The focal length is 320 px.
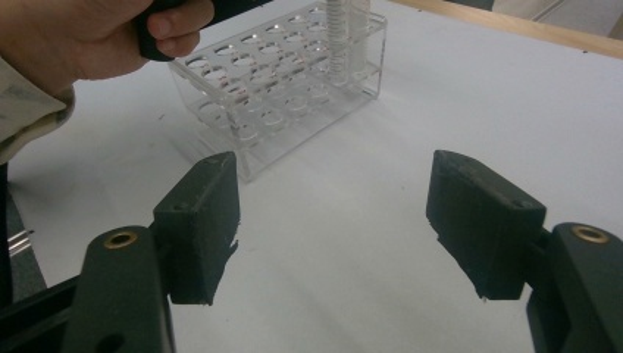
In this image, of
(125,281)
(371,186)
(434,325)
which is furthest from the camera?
(371,186)

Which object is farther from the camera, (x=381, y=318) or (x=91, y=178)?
(x=91, y=178)

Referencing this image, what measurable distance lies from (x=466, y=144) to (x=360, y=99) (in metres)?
0.102

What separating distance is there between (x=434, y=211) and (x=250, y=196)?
0.158 metres

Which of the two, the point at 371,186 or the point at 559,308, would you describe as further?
the point at 371,186

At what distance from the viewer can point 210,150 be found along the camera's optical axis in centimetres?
27.0

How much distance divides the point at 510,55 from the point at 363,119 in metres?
0.196

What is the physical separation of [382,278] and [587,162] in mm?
182

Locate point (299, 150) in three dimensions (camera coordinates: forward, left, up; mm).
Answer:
(262, 10, 21)

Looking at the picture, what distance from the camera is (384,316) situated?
0.558 feet

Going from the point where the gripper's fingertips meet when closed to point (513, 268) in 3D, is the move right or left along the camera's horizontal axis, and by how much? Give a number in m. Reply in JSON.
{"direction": "right", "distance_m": 0.039}

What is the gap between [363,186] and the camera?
233mm

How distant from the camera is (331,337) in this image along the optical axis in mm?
165

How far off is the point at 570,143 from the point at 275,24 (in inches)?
10.07

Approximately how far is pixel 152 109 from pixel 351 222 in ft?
0.772

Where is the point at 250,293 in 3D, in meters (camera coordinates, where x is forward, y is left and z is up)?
(0.184, 0.035, -0.068)

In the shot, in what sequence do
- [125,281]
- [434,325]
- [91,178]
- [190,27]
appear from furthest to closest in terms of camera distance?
[91,178]
[190,27]
[434,325]
[125,281]

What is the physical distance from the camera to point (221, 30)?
1.447ft

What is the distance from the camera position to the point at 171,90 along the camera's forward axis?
34.2 cm

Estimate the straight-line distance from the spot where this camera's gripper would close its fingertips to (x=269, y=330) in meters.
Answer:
0.100

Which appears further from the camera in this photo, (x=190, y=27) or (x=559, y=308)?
(x=190, y=27)

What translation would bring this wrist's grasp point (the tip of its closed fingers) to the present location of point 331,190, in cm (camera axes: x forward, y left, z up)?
(11.9, -0.6, -0.4)

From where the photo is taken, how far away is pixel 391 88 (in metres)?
0.314

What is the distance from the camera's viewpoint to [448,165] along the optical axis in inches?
3.60

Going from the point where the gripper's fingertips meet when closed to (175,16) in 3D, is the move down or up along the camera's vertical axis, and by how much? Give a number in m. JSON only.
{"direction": "up", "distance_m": 0.098}

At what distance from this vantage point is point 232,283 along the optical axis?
189 mm

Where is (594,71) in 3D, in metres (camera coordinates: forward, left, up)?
(0.310, -0.277, 0.102)
